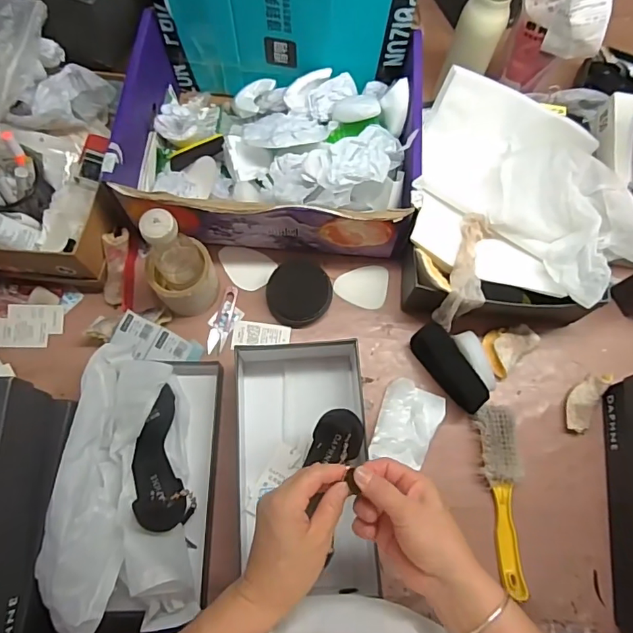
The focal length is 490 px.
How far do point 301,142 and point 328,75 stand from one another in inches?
4.85

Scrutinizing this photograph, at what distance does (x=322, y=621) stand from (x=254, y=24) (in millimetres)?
732

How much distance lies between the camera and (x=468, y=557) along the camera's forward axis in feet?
1.274

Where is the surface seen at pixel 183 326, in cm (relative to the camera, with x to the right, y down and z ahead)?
(-19.0, 1.4, 69.9)

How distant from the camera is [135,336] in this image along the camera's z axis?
2.213 ft

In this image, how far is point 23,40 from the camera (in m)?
0.624

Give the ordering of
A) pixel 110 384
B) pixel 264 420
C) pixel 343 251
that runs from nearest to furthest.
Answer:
pixel 110 384 → pixel 264 420 → pixel 343 251

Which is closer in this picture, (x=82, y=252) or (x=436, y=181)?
(x=82, y=252)

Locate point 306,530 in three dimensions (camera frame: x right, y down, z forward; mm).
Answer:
(-8, 172, 392)

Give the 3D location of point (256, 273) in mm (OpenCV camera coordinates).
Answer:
(-90, -64, 733)

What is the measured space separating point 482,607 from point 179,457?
40.4 centimetres

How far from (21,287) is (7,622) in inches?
17.33

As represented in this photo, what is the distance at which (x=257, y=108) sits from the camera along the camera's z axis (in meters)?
0.762

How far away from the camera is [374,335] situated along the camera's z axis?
2.337 feet

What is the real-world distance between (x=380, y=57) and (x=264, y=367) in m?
0.484

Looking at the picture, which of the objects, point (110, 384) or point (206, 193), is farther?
point (206, 193)

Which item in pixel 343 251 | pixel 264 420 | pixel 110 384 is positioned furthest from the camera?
pixel 343 251

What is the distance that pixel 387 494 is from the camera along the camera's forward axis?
41.3 cm

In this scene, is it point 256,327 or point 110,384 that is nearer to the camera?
point 110,384

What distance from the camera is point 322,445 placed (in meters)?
0.590

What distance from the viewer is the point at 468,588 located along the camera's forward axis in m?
0.377

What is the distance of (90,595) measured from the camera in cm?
50.3

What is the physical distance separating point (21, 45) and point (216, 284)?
0.389m
